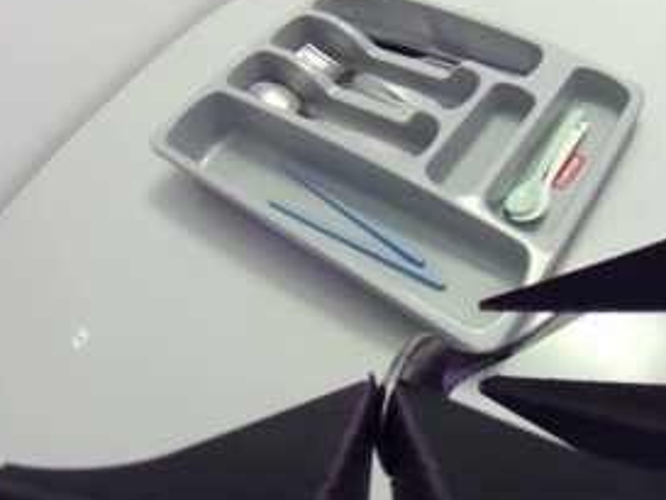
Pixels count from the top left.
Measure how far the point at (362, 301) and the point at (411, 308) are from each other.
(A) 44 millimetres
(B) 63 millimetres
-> (B) 63 millimetres
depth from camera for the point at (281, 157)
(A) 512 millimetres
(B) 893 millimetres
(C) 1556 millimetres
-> (A) 512 millimetres
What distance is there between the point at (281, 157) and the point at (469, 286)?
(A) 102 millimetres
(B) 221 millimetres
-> (B) 221 millimetres
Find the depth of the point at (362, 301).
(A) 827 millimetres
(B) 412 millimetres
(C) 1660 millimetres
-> (B) 412 millimetres
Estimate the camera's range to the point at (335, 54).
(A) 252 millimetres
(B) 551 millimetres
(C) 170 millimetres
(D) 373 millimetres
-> (B) 551 millimetres
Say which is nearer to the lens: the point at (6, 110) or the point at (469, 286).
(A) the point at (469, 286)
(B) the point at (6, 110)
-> (A) the point at (469, 286)
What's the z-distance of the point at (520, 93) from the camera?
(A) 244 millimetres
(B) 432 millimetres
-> (B) 432 millimetres
